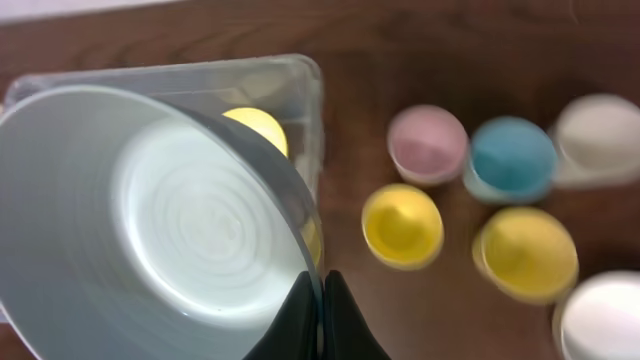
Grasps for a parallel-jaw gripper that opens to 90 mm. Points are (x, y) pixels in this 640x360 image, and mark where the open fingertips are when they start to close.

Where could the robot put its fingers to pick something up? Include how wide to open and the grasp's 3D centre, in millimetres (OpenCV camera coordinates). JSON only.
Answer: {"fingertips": [[364, 206], [445, 234]], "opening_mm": 88, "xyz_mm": [92, 44, 345]}

